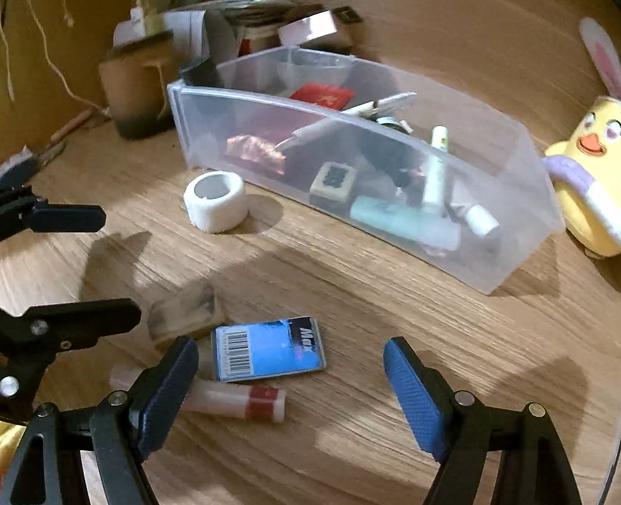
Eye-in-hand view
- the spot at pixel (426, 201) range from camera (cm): 13.7
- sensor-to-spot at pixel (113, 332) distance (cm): 9.7
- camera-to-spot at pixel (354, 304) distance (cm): 14.7
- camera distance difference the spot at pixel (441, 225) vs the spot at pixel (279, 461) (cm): 4.7
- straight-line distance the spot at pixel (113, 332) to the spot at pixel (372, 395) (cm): 12.3
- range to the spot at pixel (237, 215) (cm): 17.0
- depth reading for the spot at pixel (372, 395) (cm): 11.6
